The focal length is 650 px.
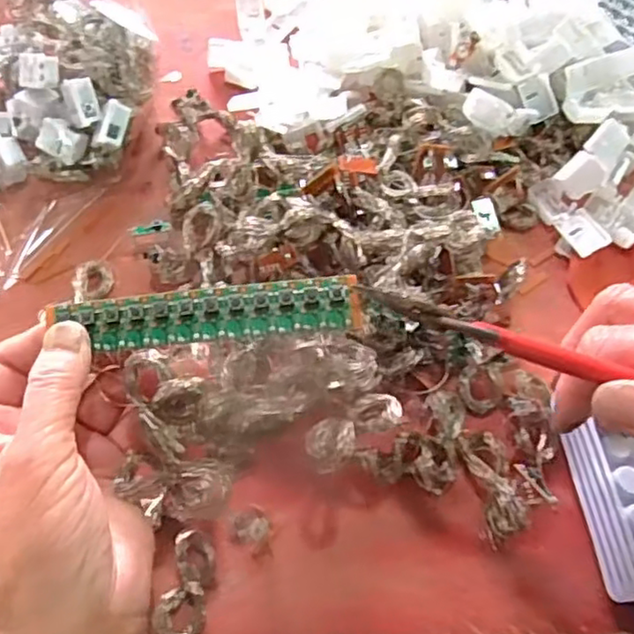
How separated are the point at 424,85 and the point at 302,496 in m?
0.263

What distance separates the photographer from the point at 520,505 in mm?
308

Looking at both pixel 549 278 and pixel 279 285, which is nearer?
pixel 279 285

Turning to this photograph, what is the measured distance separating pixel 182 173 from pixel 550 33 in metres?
0.259

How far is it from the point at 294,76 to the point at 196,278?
0.157 metres

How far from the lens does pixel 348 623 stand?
0.294 m

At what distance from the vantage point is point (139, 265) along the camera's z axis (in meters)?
0.362

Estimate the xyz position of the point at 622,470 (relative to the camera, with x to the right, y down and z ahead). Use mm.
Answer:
(137, 68, 314)

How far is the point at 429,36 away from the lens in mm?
428

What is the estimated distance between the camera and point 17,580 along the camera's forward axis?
0.210m

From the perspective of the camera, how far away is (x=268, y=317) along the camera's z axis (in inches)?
10.20

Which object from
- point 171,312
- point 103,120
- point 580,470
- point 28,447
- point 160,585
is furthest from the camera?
point 103,120

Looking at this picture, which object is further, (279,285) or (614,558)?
(614,558)

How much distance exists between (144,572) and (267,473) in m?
0.085

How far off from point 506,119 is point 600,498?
8.68 inches

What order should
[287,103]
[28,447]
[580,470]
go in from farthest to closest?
[287,103]
[580,470]
[28,447]

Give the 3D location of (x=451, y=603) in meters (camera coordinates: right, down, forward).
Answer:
(0.058, 0.124, 0.302)

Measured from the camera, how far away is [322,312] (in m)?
0.260

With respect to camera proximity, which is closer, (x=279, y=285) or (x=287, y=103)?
(x=279, y=285)

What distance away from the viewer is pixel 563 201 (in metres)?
0.410

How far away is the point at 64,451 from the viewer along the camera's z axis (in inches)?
8.88

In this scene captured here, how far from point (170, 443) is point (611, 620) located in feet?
0.694

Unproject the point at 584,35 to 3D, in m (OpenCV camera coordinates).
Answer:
(0.176, -0.186, 0.432)
